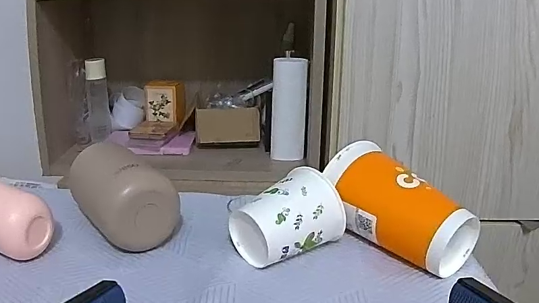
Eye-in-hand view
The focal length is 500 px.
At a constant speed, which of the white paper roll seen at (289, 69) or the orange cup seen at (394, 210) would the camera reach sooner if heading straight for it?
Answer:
the orange cup
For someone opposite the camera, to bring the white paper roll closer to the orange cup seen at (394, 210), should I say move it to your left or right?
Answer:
left
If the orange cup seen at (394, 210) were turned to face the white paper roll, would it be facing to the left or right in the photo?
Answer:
left
